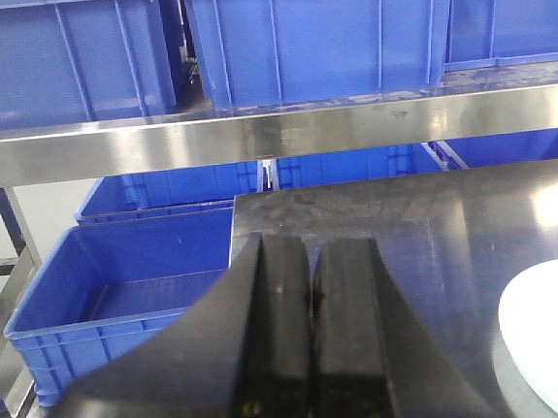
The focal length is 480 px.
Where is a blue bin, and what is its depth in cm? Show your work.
Location: (285, 34)
Edges: (193, 38), (447, 13)
Span in the image = √((447 − 193)² + (38 − 13)²) = 255 px
Real span ≈ 32.6 cm
Distance = focal length × real span / span in the image = 480 × 32.6 / 255 = 61.4 cm
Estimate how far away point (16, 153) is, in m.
0.57
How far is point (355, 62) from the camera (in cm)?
62.5
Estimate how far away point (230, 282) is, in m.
0.09
